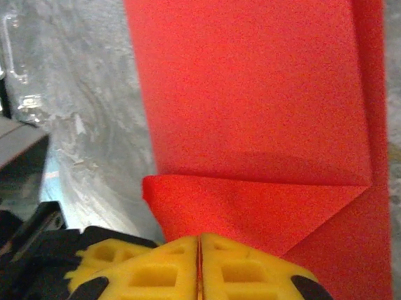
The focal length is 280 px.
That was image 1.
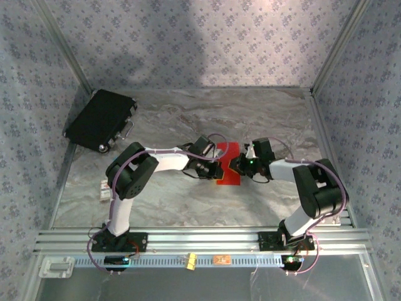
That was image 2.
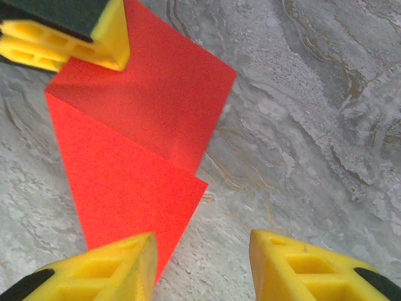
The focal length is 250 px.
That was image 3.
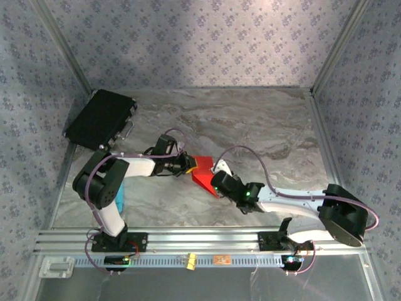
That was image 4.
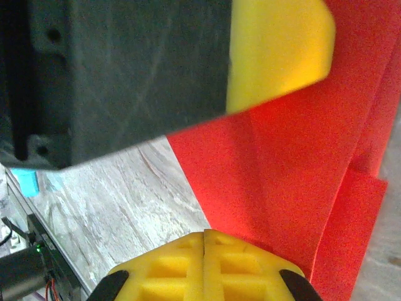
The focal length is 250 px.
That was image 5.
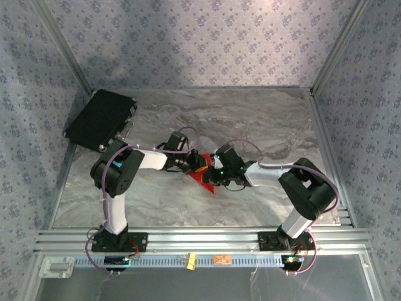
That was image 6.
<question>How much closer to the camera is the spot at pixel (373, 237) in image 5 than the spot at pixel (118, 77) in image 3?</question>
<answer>8.0 cm</answer>
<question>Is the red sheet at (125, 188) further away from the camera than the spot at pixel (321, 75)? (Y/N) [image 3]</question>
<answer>N</answer>
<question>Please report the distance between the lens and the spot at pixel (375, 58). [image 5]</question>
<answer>~6.7 cm</answer>
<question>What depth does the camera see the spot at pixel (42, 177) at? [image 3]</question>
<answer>~15.4 cm</answer>
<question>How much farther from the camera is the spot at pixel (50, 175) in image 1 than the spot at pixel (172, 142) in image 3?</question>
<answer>18.7 cm</answer>
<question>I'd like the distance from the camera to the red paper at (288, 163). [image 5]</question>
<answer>~9.0 cm</answer>
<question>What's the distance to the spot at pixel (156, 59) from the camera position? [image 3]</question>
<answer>~17.3 cm</answer>
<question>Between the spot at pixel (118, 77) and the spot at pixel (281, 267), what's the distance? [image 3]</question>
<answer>~14.1 cm</answer>
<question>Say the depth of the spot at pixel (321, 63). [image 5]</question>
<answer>~6.3 cm</answer>
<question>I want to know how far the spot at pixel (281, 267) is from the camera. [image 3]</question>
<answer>~6.4 cm</answer>
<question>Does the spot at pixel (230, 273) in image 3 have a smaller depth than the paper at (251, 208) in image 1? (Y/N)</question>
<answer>N</answer>
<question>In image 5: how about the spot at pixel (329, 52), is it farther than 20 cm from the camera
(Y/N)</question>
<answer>N</answer>
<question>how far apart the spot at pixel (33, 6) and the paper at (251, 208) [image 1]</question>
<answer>~28.1 cm</answer>
